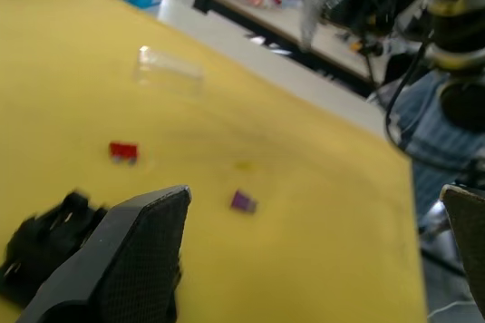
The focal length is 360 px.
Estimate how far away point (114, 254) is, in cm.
6.2
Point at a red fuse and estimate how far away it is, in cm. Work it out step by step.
Pixel: (122, 150)
Opposite edges: (109, 150), (137, 154)
Span in the image = sqrt((137 - 109)^2 + (154 - 150)^2) = 28 px
True span ≈ 1.9 cm
Distance = focal length * true span / span in the image = 360 * 1.9 / 28 = 24.4 cm
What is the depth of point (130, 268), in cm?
6.6
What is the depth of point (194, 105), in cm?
36.1
